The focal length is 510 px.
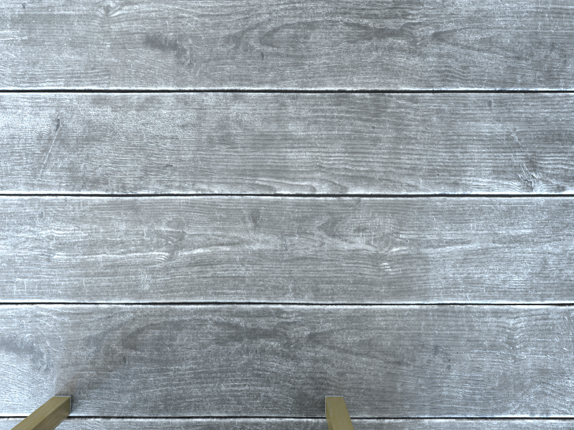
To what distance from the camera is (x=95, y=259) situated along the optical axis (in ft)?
2.74

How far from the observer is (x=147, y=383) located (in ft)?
2.75

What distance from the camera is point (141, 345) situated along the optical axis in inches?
33.0

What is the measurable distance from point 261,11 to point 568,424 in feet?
2.69

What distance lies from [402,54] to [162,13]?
41cm

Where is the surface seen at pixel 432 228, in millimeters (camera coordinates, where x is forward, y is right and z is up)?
(840, 236, -22)

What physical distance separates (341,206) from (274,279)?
158 millimetres

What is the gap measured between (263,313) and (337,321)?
0.12 metres

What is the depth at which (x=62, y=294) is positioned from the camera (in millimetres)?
837

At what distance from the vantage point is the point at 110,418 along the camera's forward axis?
838 millimetres

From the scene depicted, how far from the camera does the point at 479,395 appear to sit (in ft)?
2.76

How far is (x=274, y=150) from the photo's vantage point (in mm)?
839

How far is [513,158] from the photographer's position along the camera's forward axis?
2.76ft

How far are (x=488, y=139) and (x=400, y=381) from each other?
1.35ft

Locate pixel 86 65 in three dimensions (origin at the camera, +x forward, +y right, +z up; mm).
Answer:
(837, -337, 251)

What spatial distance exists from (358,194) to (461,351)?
293mm

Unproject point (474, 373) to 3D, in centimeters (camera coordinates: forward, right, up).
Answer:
(84, 29, -25)

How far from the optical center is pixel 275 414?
2.75 feet
